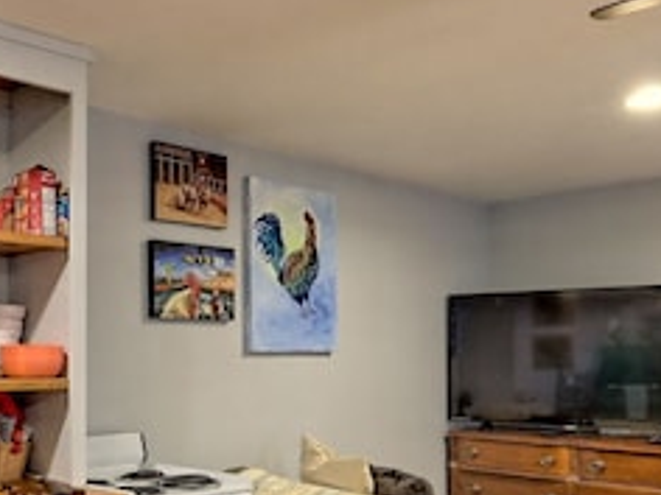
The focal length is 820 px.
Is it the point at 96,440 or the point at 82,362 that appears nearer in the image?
the point at 82,362

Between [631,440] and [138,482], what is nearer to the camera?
[138,482]

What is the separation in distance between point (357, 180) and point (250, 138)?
950 millimetres

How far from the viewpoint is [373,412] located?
4.54m

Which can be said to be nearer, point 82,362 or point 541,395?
point 82,362

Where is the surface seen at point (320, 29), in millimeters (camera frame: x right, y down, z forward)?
(-54, -640, 2582)

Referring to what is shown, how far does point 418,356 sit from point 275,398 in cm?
130

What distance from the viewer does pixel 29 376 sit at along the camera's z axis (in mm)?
2341

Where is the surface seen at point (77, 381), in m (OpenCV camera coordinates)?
(-0.79, 0.42, 2.43)

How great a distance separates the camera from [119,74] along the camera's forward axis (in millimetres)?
2833

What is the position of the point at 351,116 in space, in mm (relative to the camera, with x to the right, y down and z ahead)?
(53, -522, 3515)

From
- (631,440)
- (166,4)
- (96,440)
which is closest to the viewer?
(166,4)

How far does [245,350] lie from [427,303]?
162 centimetres

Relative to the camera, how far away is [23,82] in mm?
2416

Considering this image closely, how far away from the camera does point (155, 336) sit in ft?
10.9

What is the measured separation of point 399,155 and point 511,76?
3.78 ft

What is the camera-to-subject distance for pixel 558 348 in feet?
16.0

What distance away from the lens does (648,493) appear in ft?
14.2

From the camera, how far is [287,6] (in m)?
2.40

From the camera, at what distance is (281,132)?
146 inches

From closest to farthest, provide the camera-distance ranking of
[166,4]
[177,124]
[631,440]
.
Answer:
[166,4] → [177,124] → [631,440]

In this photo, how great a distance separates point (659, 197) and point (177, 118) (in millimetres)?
2975

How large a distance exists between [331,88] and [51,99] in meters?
1.04
